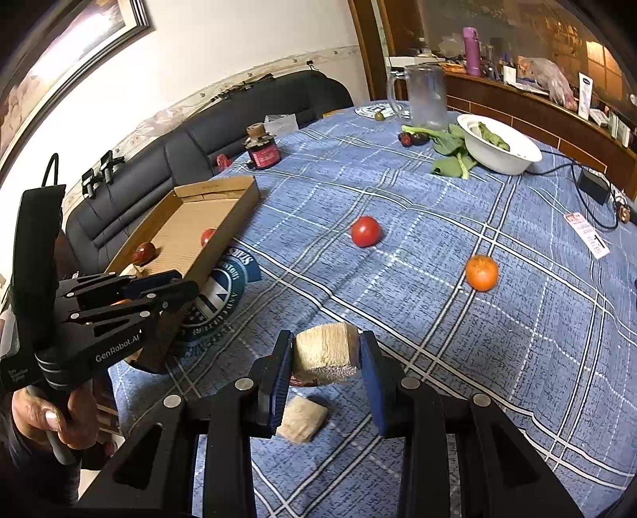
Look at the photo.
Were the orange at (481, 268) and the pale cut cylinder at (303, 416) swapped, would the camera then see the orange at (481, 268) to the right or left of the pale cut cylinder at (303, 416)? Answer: left
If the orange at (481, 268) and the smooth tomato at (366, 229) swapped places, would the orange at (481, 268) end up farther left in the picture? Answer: yes
